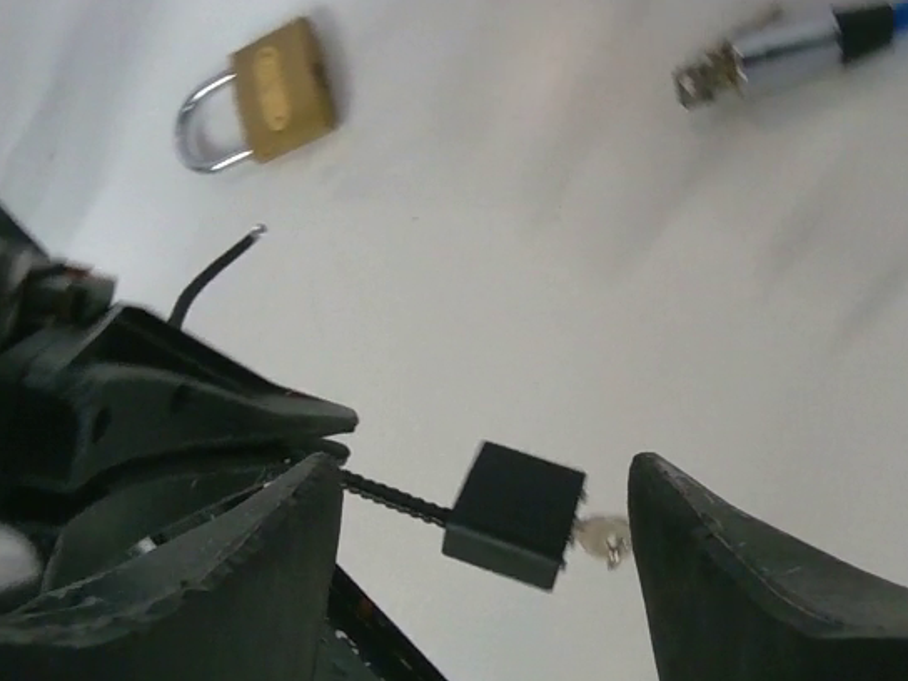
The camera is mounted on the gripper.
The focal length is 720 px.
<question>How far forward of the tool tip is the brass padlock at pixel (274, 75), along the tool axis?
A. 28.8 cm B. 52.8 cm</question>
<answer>A</answer>
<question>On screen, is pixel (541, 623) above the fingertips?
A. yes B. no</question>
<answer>B</answer>
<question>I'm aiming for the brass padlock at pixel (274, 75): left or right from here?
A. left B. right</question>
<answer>A</answer>
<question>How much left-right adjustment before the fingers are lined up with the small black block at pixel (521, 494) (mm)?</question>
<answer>10 mm right</answer>
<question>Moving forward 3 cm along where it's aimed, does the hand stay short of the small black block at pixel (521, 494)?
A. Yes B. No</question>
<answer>B</answer>
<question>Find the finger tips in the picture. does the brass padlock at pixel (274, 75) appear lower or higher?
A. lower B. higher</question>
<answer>B</answer>
